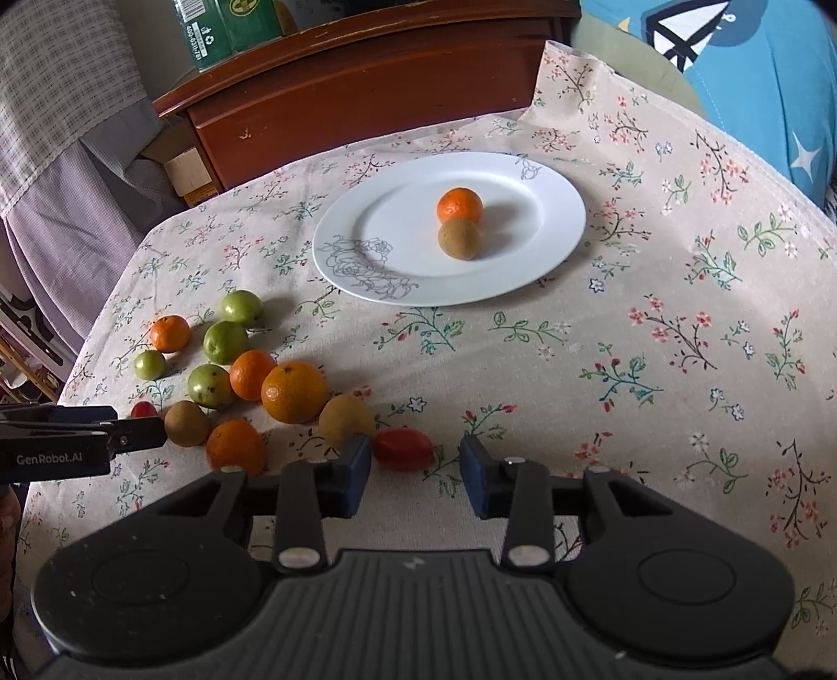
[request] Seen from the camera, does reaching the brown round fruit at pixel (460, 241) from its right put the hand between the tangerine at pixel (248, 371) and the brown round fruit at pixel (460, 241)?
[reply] No
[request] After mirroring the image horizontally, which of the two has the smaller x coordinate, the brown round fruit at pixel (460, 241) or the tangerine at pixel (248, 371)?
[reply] The brown round fruit
